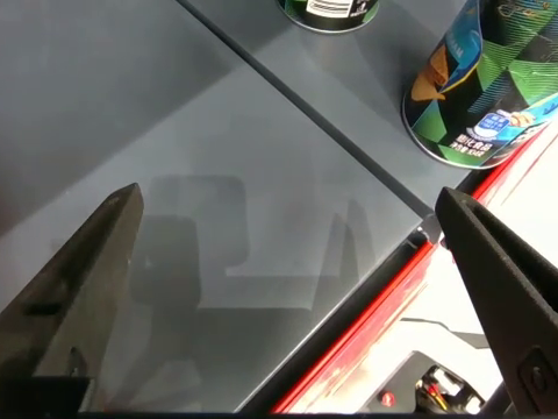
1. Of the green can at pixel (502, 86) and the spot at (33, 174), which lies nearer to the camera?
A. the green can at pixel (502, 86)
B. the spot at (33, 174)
A
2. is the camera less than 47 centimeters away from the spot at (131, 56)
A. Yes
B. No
A
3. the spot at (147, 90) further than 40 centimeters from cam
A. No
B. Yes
A
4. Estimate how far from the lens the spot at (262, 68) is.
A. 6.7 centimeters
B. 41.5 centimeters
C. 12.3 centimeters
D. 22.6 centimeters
D
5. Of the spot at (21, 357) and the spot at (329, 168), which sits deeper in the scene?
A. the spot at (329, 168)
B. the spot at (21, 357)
A
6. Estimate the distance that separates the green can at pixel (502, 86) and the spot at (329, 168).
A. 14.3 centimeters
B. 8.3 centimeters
B
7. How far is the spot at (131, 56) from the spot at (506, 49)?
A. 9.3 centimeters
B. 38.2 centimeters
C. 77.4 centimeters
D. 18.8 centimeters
D
